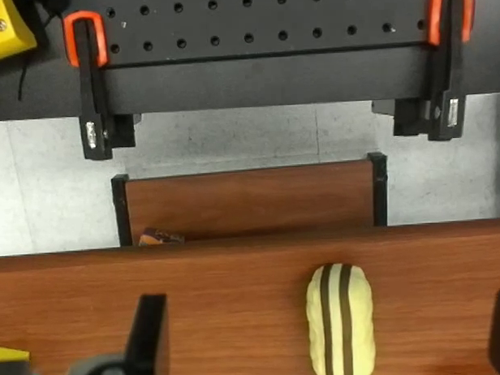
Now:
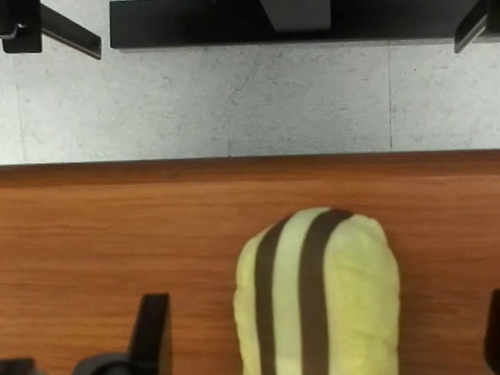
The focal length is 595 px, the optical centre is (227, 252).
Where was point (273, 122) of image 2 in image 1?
[227, 112]
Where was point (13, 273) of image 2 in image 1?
[188, 304]
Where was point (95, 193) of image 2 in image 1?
[229, 263]
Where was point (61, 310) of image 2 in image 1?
[214, 319]
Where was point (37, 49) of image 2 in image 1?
[134, 148]
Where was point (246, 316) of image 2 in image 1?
[315, 319]
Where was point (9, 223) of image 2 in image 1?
[185, 280]
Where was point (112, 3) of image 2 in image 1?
hidden
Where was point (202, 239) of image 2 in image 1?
[283, 281]
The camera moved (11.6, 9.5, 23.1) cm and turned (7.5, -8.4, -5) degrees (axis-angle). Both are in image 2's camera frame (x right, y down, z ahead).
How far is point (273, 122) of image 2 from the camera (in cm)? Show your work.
Match in image 1: (227, 112)
Lens distortion: small
Corrected for the turn = (227, 112) rotated by (-7.5, 8.4, 5) degrees = (323, 195)
Shift in y = 195 - 122 = 73 px
Pixels from centre = 195 - 252 = -57 px
Depth = (focal length × move down - pixels from centre × move ahead) / shift = (595 × 9.5 - (-57) × 23.1) / 73 = (5652.5 - (-1316.7)) / 73 = 6969.2 / 73 = 95.5 cm
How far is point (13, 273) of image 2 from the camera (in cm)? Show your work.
Match in image 1: (188, 304)
Lens distortion: small
Corrected for the turn = (188, 304) rotated by (-7.5, 8.4, 5) degrees = (268, 384)
Shift in x = 268 - 13 = 255 px
Pixels from centre = 268 - 227 = 41 px
Depth = (focal length × move right - pixels from centre × move ahead) / shift = (595 × 11.6 - 41 × 23.1) / 255 = (6902 - 947.1) / 255 = 5954.9 / 255 = 23.4 cm
